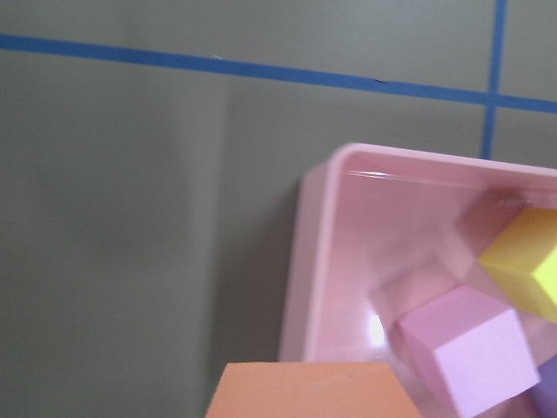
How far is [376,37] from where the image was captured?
0.315 metres

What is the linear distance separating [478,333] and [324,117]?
191 mm

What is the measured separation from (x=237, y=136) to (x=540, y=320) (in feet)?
0.996

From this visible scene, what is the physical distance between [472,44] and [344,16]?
0.358 ft

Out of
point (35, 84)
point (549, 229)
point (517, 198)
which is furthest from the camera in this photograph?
point (517, 198)

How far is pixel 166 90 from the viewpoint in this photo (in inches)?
11.56

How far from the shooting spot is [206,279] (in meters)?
0.308

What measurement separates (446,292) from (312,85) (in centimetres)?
20.1

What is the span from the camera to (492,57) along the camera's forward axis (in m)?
0.330

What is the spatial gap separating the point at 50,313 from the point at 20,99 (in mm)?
153

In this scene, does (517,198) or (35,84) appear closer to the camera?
(35,84)

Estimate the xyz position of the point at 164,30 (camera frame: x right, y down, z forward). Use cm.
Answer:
(-8.2, -13.0, 29.0)

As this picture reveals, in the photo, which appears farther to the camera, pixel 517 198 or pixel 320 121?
pixel 517 198

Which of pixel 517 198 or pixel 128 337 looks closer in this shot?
pixel 128 337

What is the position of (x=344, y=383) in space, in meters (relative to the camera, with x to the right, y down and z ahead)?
(0.019, 0.050, 0.118)

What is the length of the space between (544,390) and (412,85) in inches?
10.72

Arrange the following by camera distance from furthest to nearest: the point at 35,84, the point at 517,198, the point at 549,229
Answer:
1. the point at 517,198
2. the point at 549,229
3. the point at 35,84

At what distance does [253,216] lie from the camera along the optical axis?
310 mm

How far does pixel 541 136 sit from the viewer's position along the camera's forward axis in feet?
1.126

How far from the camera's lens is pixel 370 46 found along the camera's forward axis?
315 millimetres

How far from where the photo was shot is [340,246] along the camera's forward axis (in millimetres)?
318

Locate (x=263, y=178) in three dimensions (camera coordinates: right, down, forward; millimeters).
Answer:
(-12, -24, 309)

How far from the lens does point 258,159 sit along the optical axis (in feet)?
1.008
